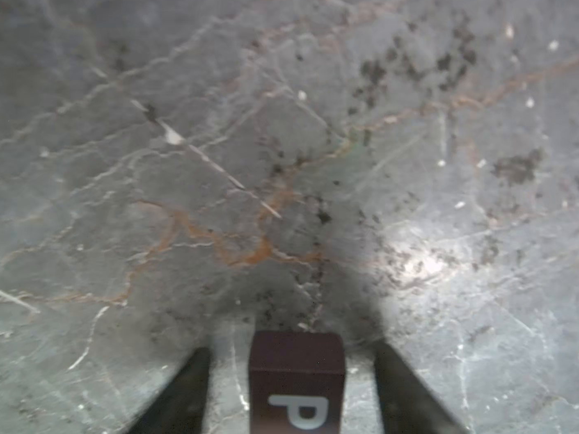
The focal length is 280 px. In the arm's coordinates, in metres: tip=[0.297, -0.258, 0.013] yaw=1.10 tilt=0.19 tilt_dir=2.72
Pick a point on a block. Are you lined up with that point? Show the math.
Block: at (297, 362)
Spot straight below the gripper: (293, 365)
Offset right in the picture ≈ 0.001 m
Offset up in the picture ≈ 0.011 m
Picture right, in the arm's axes = (cos(yaw), sin(yaw)) = (cos(1.10), sin(1.10)) = (0.454, 0.891)
Picture up, in the arm's axes = (-sin(yaw), cos(yaw)) = (-0.891, 0.454)
Move = offset right × picture right + offset up × picture up = 0.001 × (0.454, 0.891) + 0.011 × (-0.891, 0.454) = (-0.009, 0.006) m
Target = tip + move = (0.297, -0.258) + (-0.009, 0.006) = (0.288, -0.252) m
Distance to move = √((-0.009)² + 0.006²) = 0.011 m
Lined up (within 0.02 m)? 0.011 < 0.02, so yes
